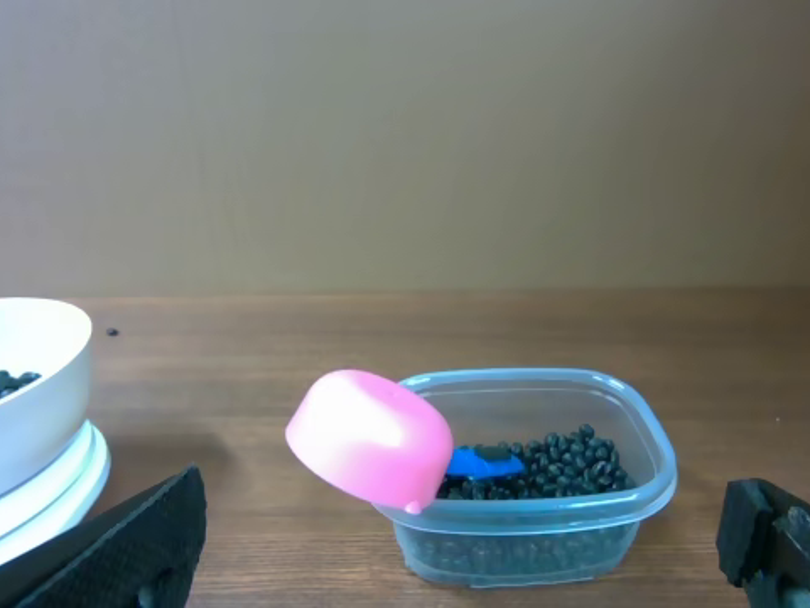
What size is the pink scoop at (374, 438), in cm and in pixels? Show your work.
Physical size ≈ 6.7 cm
Endpoints: (302, 403), (443, 473)
Size in pixels = √((443 - 302)² + (473 - 403)²) = 157 px
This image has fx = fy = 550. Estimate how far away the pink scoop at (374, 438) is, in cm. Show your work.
Depth = focal length · physical size / size in pixels = 550 · 6.7 / 157 = 23.5 cm
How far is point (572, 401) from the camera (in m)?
0.348
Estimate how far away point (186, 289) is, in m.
0.625
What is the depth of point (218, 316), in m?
0.576
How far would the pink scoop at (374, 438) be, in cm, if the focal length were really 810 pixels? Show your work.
Depth = focal length · physical size / size in pixels = 810 · 6.7 / 157 = 34.6 cm
